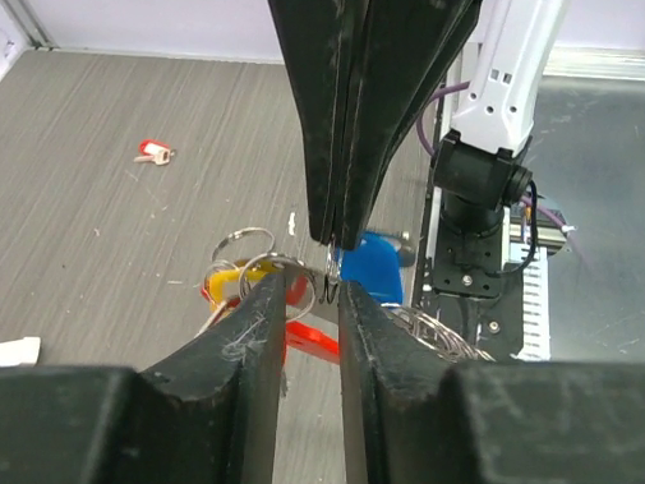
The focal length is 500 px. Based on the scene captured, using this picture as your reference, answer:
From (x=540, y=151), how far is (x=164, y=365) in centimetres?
62.3

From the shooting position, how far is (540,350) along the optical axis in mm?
489

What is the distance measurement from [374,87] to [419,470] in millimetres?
76

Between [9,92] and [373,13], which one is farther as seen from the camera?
[9,92]

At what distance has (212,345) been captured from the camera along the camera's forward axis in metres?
0.091

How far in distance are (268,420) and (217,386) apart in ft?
0.117

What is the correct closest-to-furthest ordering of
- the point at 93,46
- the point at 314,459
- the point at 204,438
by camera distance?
the point at 204,438 < the point at 314,459 < the point at 93,46

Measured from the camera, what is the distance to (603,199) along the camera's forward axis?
570 millimetres

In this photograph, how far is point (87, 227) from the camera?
625mm

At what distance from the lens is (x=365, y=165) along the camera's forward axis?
117mm

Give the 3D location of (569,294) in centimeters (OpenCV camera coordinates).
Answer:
(25.4, 5.4, 51.7)

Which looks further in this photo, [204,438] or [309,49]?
[309,49]

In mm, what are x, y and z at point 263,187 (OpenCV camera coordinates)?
(-74, -70, 631)

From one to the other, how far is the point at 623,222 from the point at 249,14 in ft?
1.924

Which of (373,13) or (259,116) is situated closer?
(373,13)

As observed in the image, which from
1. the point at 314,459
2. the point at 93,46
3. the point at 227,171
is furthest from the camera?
the point at 93,46

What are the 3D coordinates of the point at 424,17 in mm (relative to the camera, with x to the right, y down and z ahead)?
(18, -40, 88)

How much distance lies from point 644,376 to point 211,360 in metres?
0.064

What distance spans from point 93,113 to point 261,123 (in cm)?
26.3

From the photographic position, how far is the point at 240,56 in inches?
30.34

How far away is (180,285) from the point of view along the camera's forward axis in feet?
1.866

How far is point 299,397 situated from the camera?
491 mm

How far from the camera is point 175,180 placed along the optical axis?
0.651 m
